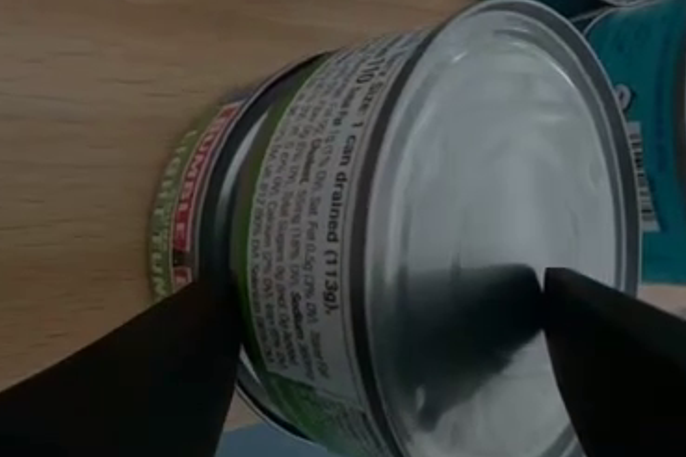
What's the depth to the silver-lidded green-label tin near (448, 231)? Round it.
9 centimeters
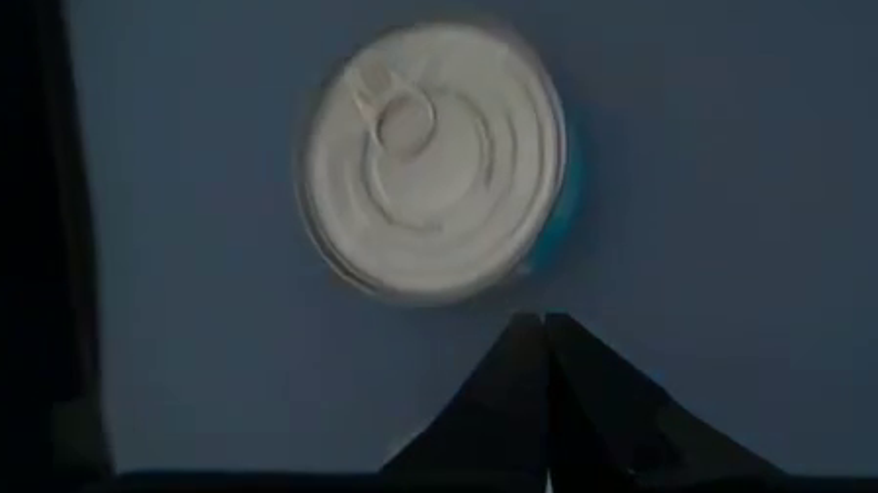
What's the depth to the teal-sided tin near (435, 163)? Round it.
18 centimeters
